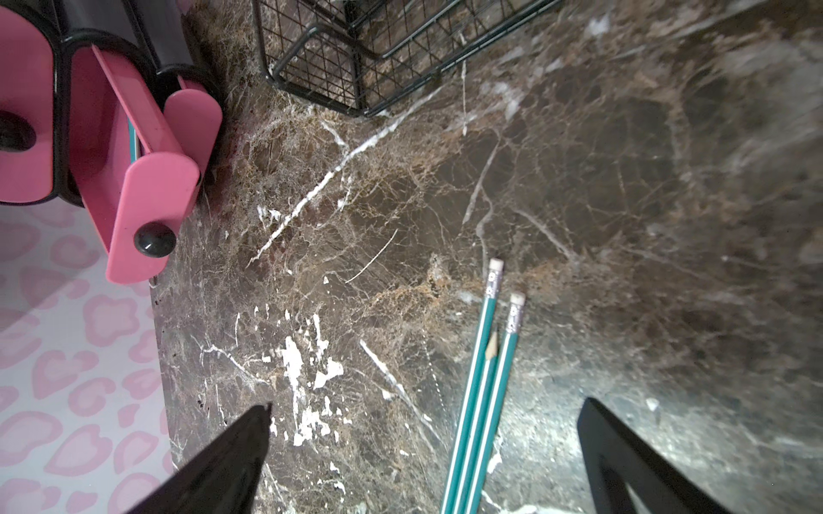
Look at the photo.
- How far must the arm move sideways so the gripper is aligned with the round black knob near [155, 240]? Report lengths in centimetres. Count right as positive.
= -23.8
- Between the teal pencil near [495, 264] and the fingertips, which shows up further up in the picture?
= the teal pencil near [495, 264]
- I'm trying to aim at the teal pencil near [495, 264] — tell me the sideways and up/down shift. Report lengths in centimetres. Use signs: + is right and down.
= [4.2, -1.5]
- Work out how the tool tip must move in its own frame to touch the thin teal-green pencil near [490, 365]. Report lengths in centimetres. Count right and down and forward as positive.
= [4.1, 3.4, 5.7]
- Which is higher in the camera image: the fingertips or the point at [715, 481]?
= the fingertips
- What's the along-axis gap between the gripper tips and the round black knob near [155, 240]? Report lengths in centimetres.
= 18.0
